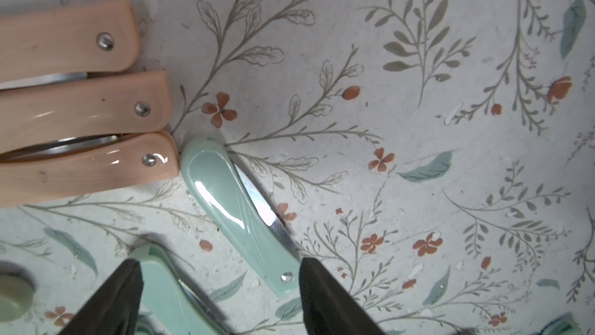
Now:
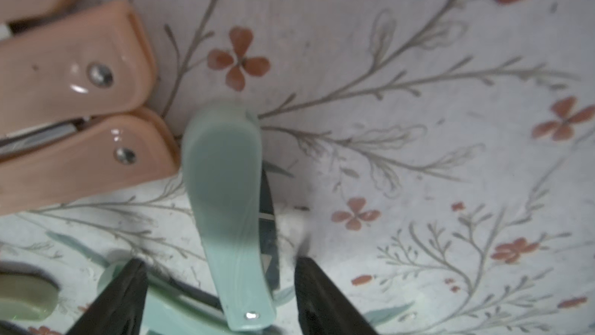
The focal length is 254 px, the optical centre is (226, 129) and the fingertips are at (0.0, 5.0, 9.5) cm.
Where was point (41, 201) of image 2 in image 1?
[69, 192]
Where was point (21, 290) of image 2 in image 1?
[1, 287]
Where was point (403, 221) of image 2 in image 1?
[310, 221]
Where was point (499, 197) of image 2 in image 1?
[359, 205]
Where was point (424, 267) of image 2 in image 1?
[324, 257]
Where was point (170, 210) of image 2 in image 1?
[157, 209]
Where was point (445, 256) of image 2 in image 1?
[335, 248]
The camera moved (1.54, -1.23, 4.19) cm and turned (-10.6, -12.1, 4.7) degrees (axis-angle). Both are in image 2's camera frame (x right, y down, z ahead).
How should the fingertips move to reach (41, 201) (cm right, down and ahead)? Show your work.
Match in image 1: (69, 192)
Lens distortion: small
Without the rotation = (69, 192) rotated by (10.6, 12.1, -4.7) degrees = (142, 149)
Disparity in x = 142 − 41 = 101 px
Pixels from centre = 142 − 226 = -84 px
Depth = (focal length × move right − pixels from centre × move ahead) ÷ disparity = (254 × 1.54 − (-84) × 4.19) ÷ 101 = (391.16 − (-351.96)) ÷ 101 = 743.12 ÷ 101 = 7.4 cm
Right of the camera = (x − centre x) × depth ÷ focal length = (41 − 226) × 7.4 ÷ 254 = -5.4 cm
Down from the camera = (y − centre y) × depth ÷ focal length = (201 − 129) × 7.4 ÷ 254 = 2.1 cm
Offset = (right, down, depth) − fingertips = (-5.4, 2.1, 7.4) − (0.0, 5.0, 9.5) = (-5.4, -2.9, -2.1) cm
Between the fingers? no
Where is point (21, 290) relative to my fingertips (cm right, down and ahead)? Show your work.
Match in image 1: (1, 287)
Lens distortion: small
Without the rotation = (1, 287) rotated by (10.6, 12.1, -4.7) degrees = (105, 224)
Disparity in x = 105 − 21 = 84 px
Pixels from centre = 105 − 226 = -121 px
Depth = (focal length × move right − pixels from centre × move ahead) ÷ disparity = (254 × 1.54 − (-121) × 4.19) ÷ 84 = (391.16 − (-506.99)) ÷ 84 = 898.15 ÷ 84 = 10.7 cm
Right of the camera ≈ -8.7 cm
Down from the camera ≈ 6.4 cm
Offset = (right, down, depth) − fingertips = (-8.7, 6.4, 10.7) − (0.0, 5.0, 9.5) = (-8.7, 1.4, 1.2) cm
Between the fingers? no
